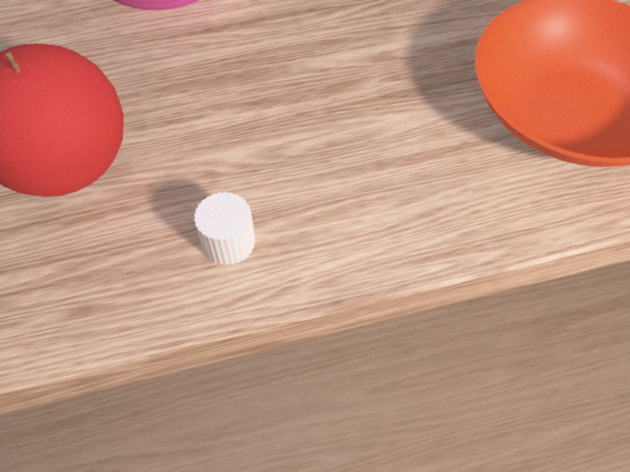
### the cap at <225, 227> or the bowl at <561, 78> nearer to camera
cap

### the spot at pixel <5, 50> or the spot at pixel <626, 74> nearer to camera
spot at pixel <5, 50>

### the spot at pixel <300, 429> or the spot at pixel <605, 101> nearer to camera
spot at pixel <605, 101>

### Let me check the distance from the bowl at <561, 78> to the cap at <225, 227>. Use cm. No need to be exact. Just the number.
23

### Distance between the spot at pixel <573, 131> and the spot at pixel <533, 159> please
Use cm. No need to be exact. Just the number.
3

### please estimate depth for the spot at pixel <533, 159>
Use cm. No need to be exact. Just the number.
37

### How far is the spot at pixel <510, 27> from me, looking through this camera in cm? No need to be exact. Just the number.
39

